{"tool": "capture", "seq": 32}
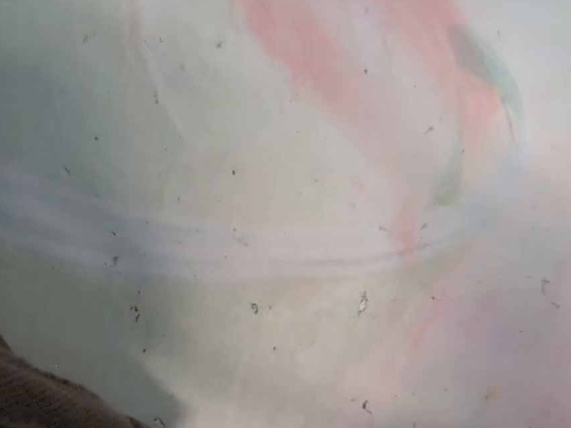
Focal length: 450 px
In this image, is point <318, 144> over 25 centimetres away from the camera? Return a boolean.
False

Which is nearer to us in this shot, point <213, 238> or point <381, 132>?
Point <213, 238>

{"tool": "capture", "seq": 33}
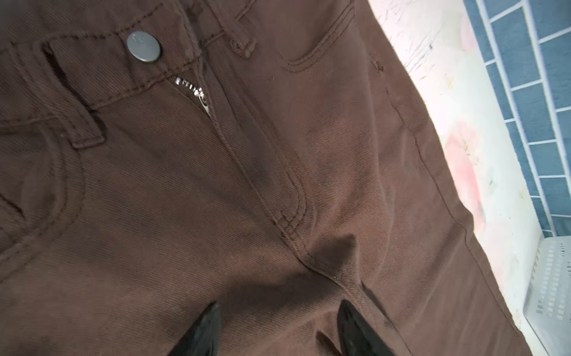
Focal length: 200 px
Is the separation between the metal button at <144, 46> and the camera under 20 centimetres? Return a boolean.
True

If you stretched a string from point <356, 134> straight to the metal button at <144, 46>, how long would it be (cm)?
About 17.0 centimetres

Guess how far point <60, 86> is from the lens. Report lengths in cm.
About 10.4 centimetres

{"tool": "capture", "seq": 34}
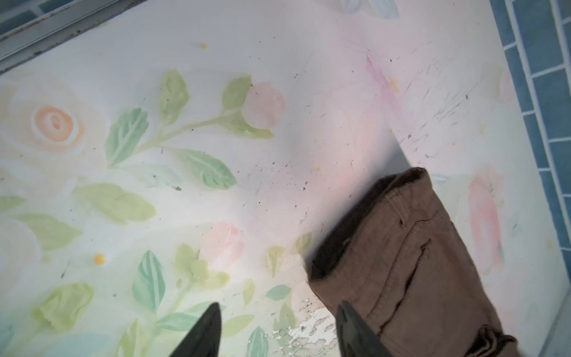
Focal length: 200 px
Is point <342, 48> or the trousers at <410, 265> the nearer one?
Point <342, 48>

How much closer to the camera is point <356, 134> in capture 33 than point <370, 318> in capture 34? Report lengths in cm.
5.8 centimetres

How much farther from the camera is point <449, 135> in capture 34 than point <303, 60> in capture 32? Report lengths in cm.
13.0 centimetres

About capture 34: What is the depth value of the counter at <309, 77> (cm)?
About 21.3 centimetres

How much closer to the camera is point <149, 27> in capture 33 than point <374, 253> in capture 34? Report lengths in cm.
11.2 centimetres

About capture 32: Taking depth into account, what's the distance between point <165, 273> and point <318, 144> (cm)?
About 7.1 centimetres

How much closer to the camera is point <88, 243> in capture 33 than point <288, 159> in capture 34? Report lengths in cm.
10.0 centimetres

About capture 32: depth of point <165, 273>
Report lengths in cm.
About 13.2 centimetres

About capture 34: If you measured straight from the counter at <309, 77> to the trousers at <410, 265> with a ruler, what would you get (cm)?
About 25.2 centimetres

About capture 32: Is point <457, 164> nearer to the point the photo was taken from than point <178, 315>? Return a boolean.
False

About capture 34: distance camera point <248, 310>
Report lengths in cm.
About 20.4 centimetres

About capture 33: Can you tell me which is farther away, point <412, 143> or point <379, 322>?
Point <412, 143>

